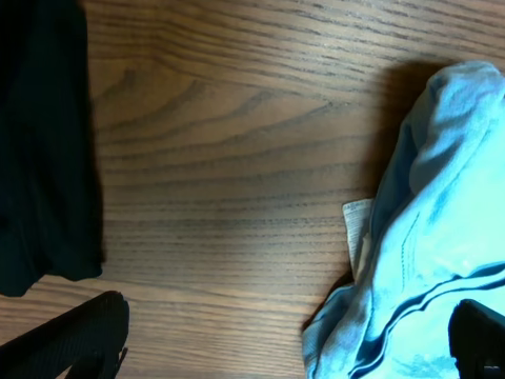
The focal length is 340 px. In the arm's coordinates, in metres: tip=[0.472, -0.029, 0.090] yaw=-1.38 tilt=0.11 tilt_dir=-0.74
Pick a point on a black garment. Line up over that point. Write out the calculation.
Black garment: at (27, 200)
Going straight down, the gripper lands at: (274, 186)
Gap right in the image ≈ -0.111 m
Gap up in the image ≈ 0.005 m (measured in the arm's xy plane; from this camera angle, the point appears below the landing spot)
Image right, in the arm's axes = (cos(yaw), sin(yaw)) = (cos(-1.38), sin(-1.38)) = (0.190, -0.982)
Image up, in the arm's axes = (-sin(yaw), cos(yaw)) = (0.982, 0.190)
Move = gap right * image right + gap up * image up = -0.111 * (0.190, -0.982) + 0.005 * (0.982, 0.190) = (-0.016, 0.110) m
Target = tip + move = (0.472, -0.029) + (-0.016, 0.110) = (0.456, 0.081) m
Distance to move = sqrt((-0.016)^2 + 0.110^2) = 0.111 m
Lined up before moving (within 0.02 m)? 0.111 >= 0.02, so no
